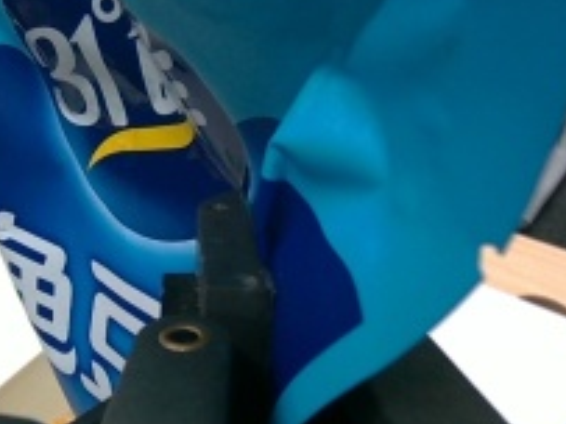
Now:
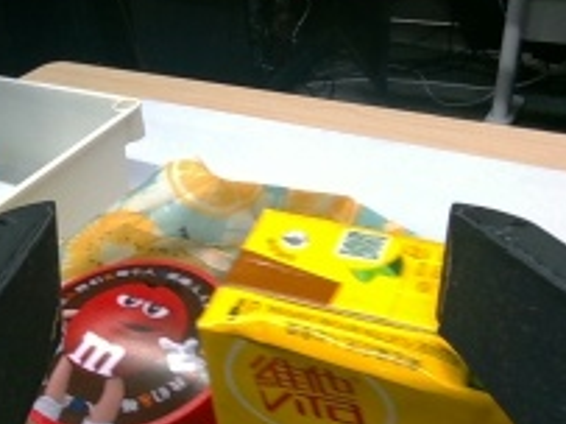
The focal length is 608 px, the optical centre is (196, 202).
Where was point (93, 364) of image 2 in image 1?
out of view
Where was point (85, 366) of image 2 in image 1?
out of view
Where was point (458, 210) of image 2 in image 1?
on the gripper
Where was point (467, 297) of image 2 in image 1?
on the gripper
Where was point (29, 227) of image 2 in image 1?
on the gripper
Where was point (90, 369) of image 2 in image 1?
out of view
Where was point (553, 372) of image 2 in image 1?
on the gripper
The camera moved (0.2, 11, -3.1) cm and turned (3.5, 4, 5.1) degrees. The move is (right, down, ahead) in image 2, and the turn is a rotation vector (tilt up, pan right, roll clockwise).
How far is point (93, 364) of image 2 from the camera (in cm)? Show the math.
Same point in image 1: out of view, so can't triangulate
Depth ≈ 15.6 cm
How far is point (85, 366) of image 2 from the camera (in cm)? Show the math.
Same point in image 1: out of view, so can't triangulate
Depth ≈ 15.6 cm
